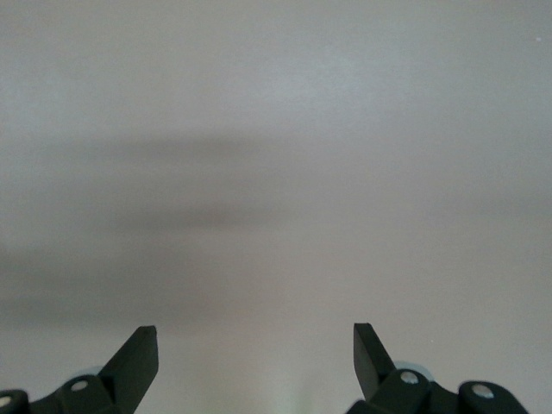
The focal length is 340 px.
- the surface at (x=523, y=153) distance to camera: 50 cm
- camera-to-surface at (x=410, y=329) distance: 58 cm
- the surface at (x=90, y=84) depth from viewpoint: 46 cm
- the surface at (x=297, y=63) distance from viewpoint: 46 cm
